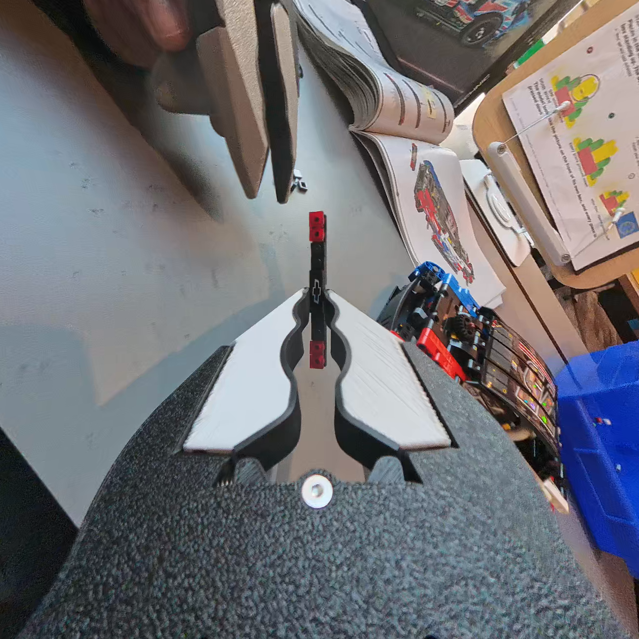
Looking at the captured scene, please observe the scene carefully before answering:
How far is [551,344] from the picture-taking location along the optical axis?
0.475m

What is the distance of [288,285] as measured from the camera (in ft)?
0.641

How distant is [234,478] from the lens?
0.198 ft

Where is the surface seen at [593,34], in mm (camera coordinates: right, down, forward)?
(347, -361, 339)

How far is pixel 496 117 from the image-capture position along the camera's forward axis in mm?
389

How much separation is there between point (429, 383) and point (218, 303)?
127 millimetres

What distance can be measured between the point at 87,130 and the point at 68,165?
0.027m

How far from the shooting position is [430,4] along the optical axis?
0.429 metres

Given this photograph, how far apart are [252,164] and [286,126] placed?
4.4 centimetres

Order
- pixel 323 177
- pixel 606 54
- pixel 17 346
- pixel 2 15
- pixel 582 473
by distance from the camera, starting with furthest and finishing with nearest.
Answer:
pixel 606 54
pixel 582 473
pixel 323 177
pixel 2 15
pixel 17 346

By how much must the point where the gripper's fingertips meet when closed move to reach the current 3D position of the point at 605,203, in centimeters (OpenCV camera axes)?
(41.5, -15.5, 23.6)

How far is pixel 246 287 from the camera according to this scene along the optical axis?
17.6 cm

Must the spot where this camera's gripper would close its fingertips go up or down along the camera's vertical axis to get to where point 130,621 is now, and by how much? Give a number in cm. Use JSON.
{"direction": "down", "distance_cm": 5.6}

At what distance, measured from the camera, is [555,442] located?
7.78 inches

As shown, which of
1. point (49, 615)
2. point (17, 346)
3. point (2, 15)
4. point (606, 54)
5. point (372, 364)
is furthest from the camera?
point (606, 54)

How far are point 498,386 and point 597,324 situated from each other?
15.039 feet

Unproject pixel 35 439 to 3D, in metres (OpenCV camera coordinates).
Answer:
(-0.110, 0.046, 0.104)

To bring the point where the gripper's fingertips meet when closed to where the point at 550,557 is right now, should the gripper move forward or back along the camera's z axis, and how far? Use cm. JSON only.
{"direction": "back", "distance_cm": 10.6}

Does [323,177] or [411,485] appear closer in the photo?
[411,485]

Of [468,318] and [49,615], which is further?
[468,318]

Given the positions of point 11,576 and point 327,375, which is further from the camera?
point 327,375

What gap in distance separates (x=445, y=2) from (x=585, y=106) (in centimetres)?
26.9

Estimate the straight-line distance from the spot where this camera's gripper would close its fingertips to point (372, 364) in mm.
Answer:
74

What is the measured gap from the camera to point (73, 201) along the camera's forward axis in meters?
0.135

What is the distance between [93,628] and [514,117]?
0.565 m

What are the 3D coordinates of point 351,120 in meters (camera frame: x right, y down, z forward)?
(0.039, -0.238, 0.321)

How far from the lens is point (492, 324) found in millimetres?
220
